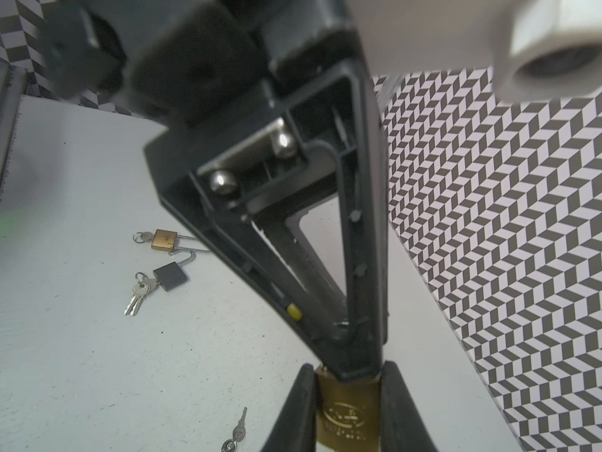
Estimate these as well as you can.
<question>How far does the spot at (504, 408) sit from the spot at (388, 391)? Measure in centimetres. Use a full sentence.</question>
<answer>The distance of the spot at (388, 391) from the spot at (504, 408) is about 65.2 centimetres.</answer>
<question>Which would the camera see as farther away: the spot at (436, 211) or the spot at (499, 123)? Use a full sentence.</question>
<answer>Of the spot at (436, 211) and the spot at (499, 123), the one farther from the camera is the spot at (436, 211).</answer>
<question>Depth estimate for the spot at (596, 100), please. Measure in centimetres. Tell me briefly.</question>
<answer>The spot at (596, 100) is at a depth of 36.5 centimetres.</answer>
<question>Say the depth of the spot at (388, 391). Measure in centimetres. Use a full sentence.</question>
<answer>The spot at (388, 391) appears at a camera distance of 7.2 centimetres.</answer>
<question>How far does the camera sit from the spot at (500, 280)? Measure in centimetres. Use a full sentence.</question>
<answer>Measured from the camera, the spot at (500, 280) is 47.8 centimetres away.</answer>
